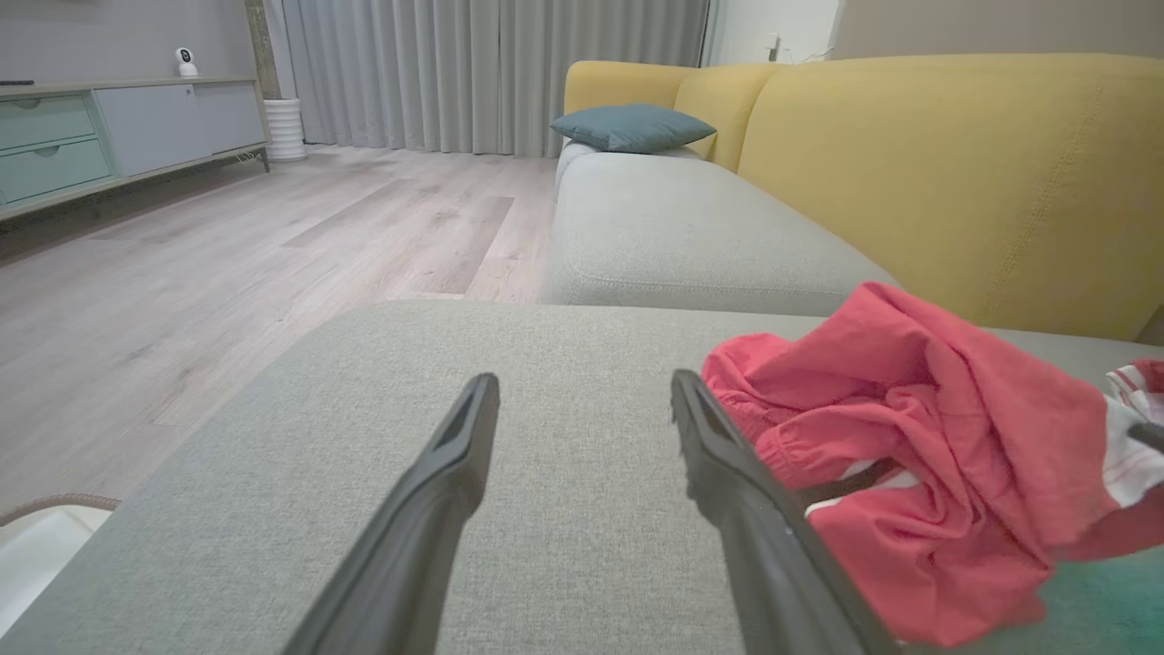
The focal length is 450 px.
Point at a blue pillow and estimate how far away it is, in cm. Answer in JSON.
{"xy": [628, 128], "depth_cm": 157.5}
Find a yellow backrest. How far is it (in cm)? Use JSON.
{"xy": [971, 162], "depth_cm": 61.6}
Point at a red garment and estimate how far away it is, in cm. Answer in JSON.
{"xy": [898, 385], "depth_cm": 19.8}
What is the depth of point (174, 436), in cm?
75.4
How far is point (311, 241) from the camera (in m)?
1.61
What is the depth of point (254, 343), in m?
1.02
